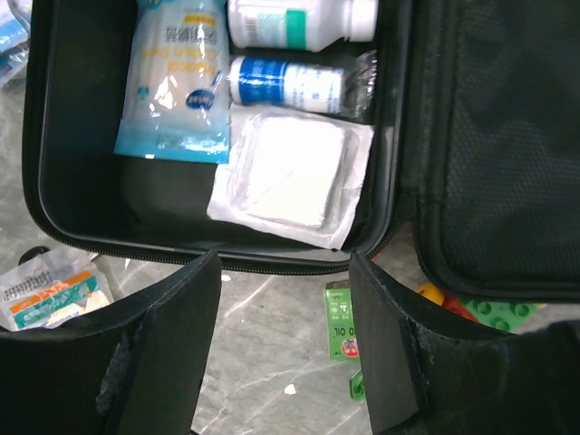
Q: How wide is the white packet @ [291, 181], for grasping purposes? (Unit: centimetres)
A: 10.4
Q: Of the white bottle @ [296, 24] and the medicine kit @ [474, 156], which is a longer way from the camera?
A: white bottle
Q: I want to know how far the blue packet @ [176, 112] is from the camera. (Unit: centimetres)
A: 27.6
